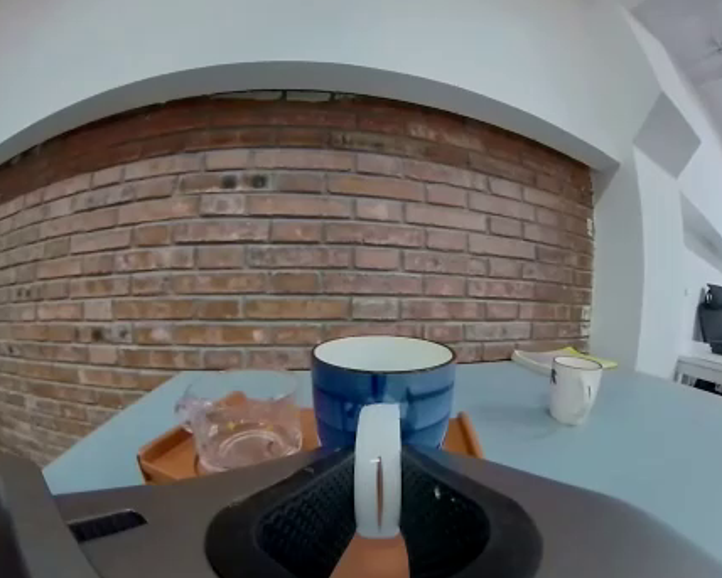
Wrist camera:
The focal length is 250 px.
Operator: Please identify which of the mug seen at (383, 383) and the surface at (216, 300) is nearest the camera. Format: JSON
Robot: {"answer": "mug seen at (383, 383)"}
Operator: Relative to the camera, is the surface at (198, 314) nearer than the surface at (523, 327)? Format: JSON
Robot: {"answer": true}
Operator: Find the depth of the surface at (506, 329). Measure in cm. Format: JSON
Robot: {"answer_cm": 64.7}
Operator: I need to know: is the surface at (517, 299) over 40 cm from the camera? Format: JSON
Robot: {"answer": true}
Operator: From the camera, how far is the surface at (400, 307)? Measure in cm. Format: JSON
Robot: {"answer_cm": 60.6}
